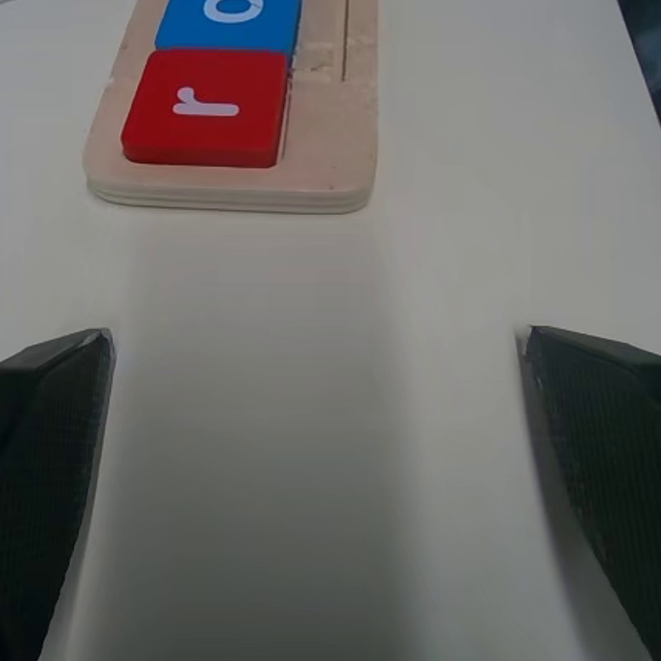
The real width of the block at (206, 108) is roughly 3 cm.
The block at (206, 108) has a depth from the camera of 12 cm.
